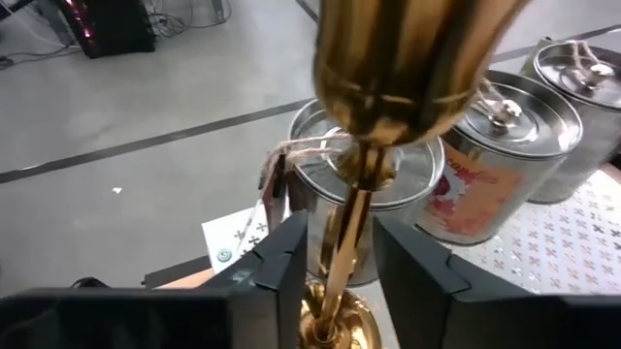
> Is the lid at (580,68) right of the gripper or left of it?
right
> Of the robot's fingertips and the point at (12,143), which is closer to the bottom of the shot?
The robot's fingertips are nearer the bottom of the shot than the point at (12,143).
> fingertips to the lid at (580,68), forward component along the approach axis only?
About 131 mm along the axis.
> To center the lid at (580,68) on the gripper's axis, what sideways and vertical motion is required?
Go 174 mm to the right and 53 mm up.
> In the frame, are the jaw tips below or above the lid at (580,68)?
In the frame, the jaw tips are below the lid at (580,68).
